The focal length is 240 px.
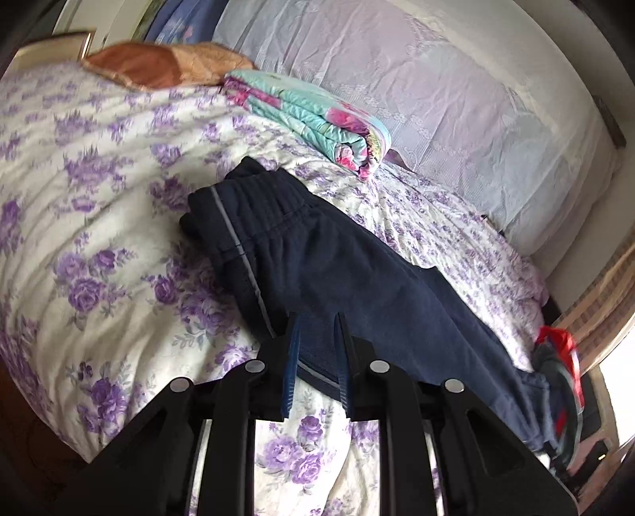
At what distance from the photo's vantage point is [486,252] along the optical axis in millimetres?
732

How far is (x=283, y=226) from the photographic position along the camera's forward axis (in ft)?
0.52

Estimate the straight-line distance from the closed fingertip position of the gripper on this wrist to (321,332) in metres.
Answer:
0.02

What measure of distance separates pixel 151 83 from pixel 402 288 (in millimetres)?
555

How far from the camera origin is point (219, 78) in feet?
1.57

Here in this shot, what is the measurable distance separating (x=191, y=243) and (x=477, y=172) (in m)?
0.96

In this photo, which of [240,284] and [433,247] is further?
[433,247]

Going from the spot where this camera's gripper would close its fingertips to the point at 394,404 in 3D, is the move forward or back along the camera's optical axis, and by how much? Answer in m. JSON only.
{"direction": "back", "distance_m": 0.073}

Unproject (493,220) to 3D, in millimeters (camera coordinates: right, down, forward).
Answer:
(721, -162, 786)

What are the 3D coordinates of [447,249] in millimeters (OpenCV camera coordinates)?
(355, -28, 586)

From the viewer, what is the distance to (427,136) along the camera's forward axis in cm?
75.7

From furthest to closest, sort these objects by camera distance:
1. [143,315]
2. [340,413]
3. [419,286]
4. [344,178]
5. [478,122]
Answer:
[478,122], [344,178], [419,286], [340,413], [143,315]

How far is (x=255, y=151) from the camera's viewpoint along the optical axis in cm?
33.7

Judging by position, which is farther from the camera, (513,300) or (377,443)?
(513,300)

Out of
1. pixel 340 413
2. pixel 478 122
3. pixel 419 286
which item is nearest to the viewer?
pixel 340 413

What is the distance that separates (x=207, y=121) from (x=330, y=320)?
32.9cm

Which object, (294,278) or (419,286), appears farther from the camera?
(419,286)

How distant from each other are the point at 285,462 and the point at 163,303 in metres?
0.11

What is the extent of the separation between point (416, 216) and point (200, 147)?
1.831ft

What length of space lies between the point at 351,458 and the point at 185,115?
1.536ft

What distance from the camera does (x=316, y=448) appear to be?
0.355 ft

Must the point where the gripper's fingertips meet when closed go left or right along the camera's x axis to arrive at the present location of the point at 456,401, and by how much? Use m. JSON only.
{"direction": "right", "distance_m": 0.043}

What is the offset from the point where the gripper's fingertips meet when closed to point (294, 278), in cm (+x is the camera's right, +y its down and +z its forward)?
(-1.3, -2.3, 2.6)

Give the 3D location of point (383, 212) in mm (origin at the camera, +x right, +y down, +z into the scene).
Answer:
(136, -95, 465)

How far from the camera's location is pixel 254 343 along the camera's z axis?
0.435 ft

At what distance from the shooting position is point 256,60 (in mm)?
702

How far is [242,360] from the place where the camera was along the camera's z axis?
4.75 inches
